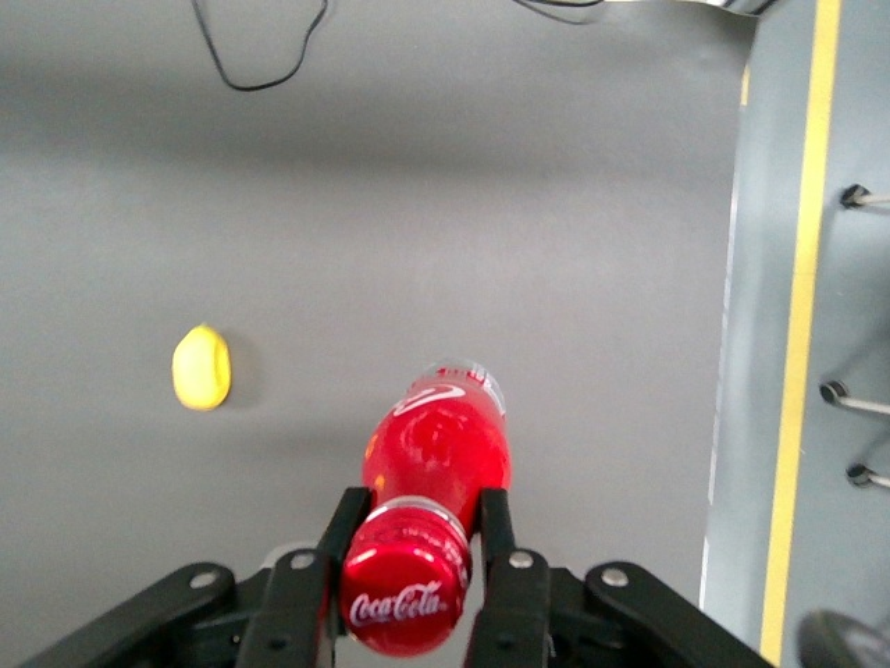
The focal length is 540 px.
The lemon and the coke bottle differ in depth, and the closer of them is the coke bottle.
The longest side of the lemon is approximately 91 millimetres.
